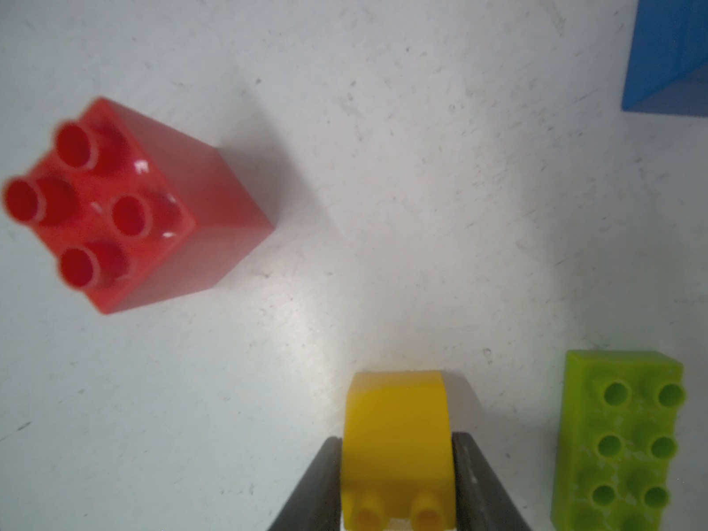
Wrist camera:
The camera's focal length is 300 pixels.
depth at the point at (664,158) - 86 millimetres
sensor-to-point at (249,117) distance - 94 millimetres
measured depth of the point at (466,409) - 101 millimetres
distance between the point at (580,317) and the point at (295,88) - 113 millimetres
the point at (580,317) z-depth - 94 millimetres
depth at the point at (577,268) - 92 millimetres
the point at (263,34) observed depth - 91 millimetres
